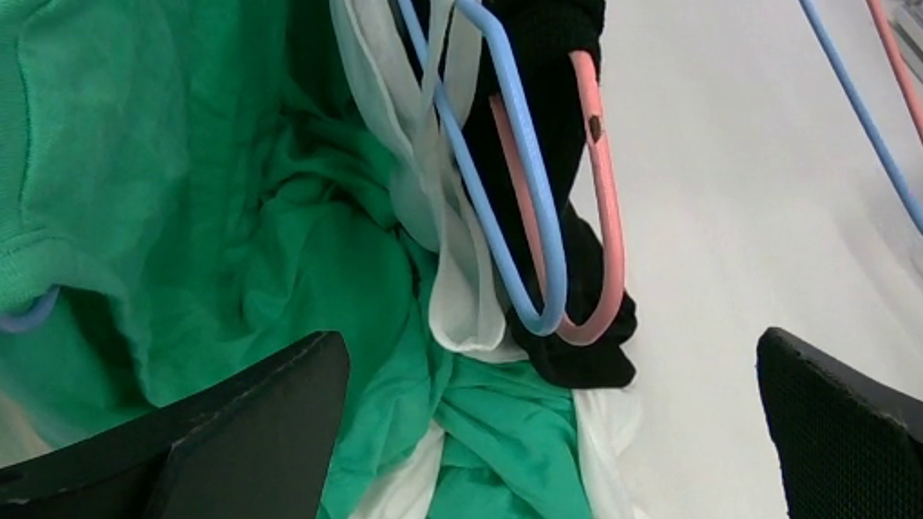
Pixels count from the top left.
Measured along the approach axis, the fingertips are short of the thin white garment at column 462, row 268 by 9.5cm.
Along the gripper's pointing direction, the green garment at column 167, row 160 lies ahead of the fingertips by 8.0cm.
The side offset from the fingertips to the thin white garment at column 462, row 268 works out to 3.3cm left.
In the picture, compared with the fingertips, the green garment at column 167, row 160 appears higher.
